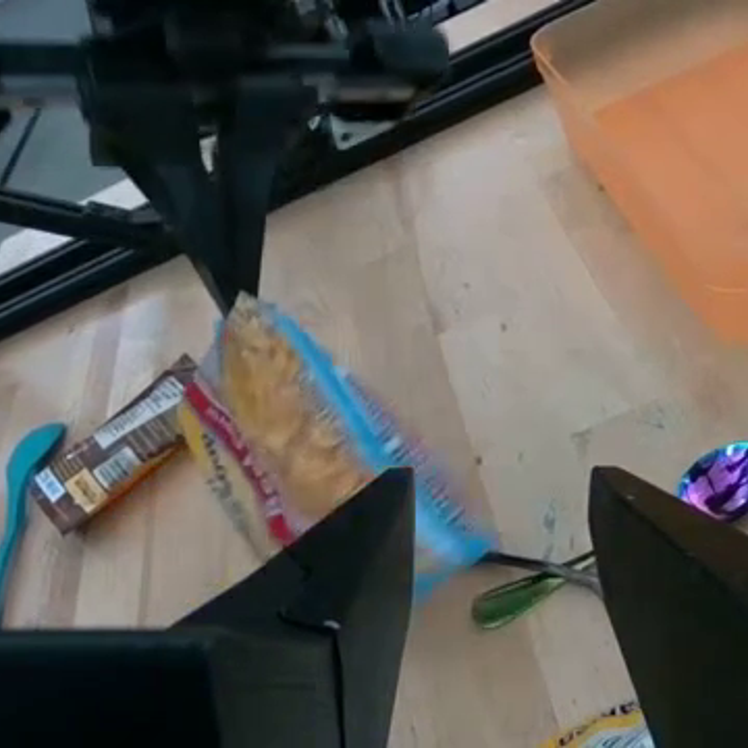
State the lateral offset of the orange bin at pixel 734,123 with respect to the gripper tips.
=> Right: 171 millimeters.
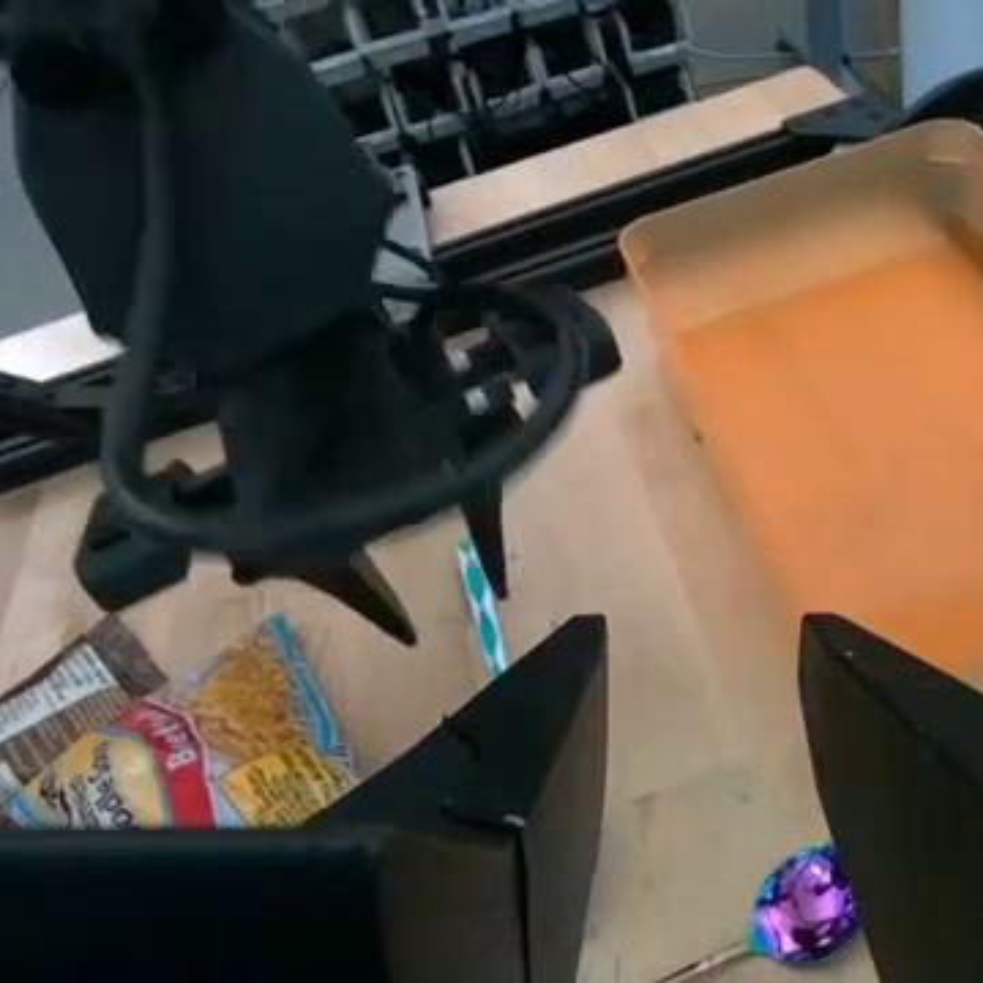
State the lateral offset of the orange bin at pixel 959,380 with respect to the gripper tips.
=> Right: 149 millimeters.
